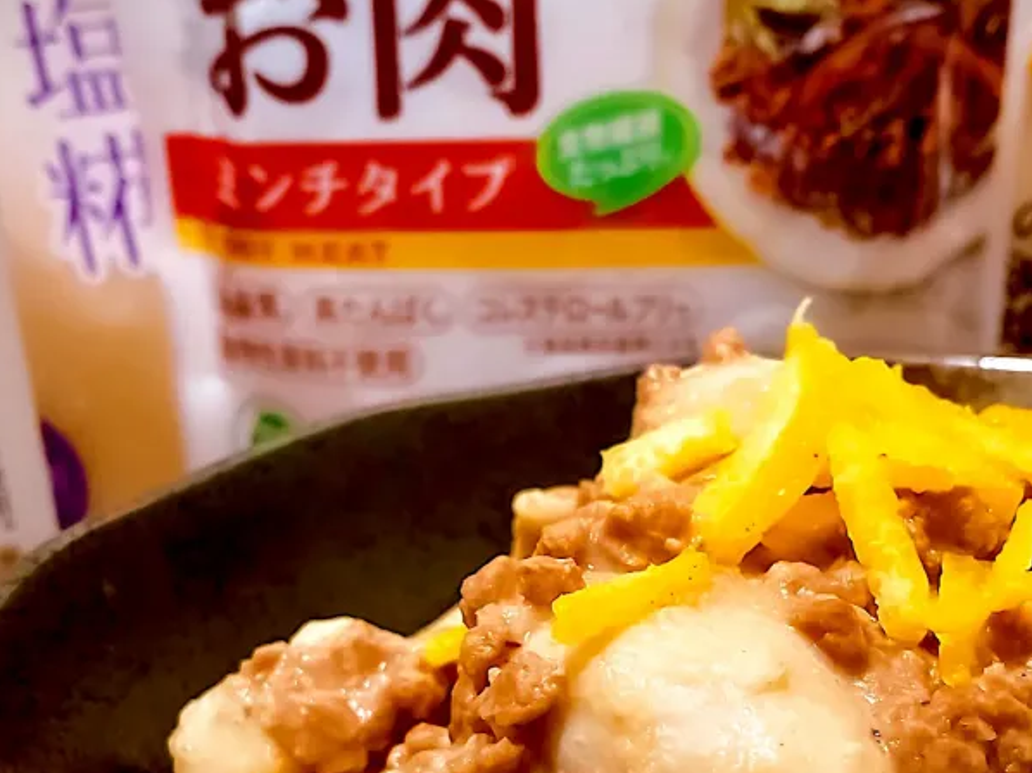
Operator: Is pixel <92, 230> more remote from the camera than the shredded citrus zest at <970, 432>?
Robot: Yes.
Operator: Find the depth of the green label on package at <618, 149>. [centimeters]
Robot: Around 32.6 cm.
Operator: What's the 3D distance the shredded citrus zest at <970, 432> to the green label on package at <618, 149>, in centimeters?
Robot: Around 10.5 cm.
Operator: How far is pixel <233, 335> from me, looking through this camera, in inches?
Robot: Around 13.7 in.
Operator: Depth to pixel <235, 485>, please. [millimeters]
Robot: Around 284 mm.
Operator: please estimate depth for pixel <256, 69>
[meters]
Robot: Around 0.326 m.
